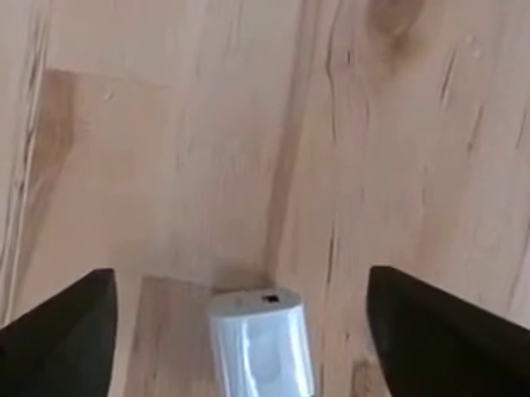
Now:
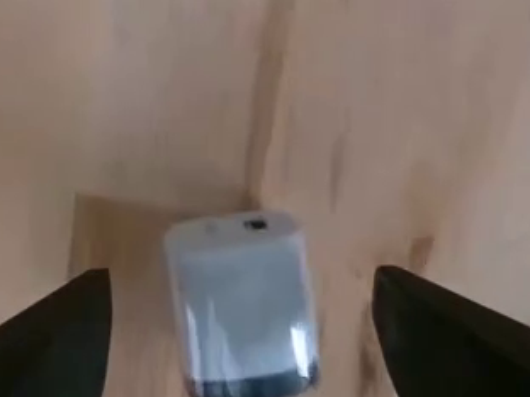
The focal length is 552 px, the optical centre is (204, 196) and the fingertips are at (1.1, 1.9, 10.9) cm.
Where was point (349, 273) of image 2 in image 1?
[340, 337]
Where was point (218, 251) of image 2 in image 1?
[243, 315]
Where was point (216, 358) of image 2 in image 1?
[242, 392]
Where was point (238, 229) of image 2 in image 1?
[258, 302]
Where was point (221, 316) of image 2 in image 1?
[246, 361]
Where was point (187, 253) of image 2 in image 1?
[221, 316]
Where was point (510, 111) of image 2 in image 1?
[455, 221]
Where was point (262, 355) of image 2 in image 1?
[275, 390]
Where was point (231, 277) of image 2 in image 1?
[252, 332]
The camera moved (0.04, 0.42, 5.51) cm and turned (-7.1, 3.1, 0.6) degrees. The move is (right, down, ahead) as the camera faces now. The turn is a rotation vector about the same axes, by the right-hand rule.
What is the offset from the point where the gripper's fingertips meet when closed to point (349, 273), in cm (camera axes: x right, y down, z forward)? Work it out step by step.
Same point in image 1: (340, 337)
Lens distortion: small
With the camera's turn undone = (340, 337) rotated by (7.1, -3.1, -0.6) degrees = (307, 264)
Parallax in x = 307 - 349 = -42 px
Pixels from centre = 307 - 204 = 103 px
Depth = (focal length * move right - pixels from centre * move ahead) / parallax = (552 * 0.04 - 103 * 5.51) / (-42) = (22.08 - 567.53) / (-42) = -545.45 / (-42) = 13.0 cm
Right of the camera = (x - centre x) * depth / focal length = (349 - 204) * 13.0 / 552 = 3.4 cm
Down from the camera = (y - centre y) * depth / focal length = (273 - 196) * 13.0 / 552 = 1.8 cm
From the fingertips = (right, down, depth) - fingertips = (3.4, 1.8, 13.0) - (1.1, 1.9, 10.9) = (2.3, -0.1, 2.1) cm
Between the fingers? no
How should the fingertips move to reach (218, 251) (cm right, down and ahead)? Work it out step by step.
Same point in image 1: (243, 315)
Lens distortion: small
With the camera's turn undone = (243, 315) rotated by (7.1, -3.1, -0.6) degrees = (213, 244)
Parallax in y = 244 - 251 = -7 px, too small to triangulate
Depth ~ 10.9 cm
Right of the camera = (x - centre x) * depth / focal length = (218 - 204) * 10.9 / 552 = 0.3 cm
Down from the camera = (y - centre y) * depth / focal length = (251 - 196) * 10.9 / 552 = 1.1 cm
From the fingertips = (right, down, depth) - fingertips = (0.3, 1.1, 10.9) - (1.1, 1.9, 10.9) = (-0.8, -0.8, 0.0) cm
Between the fingers? yes
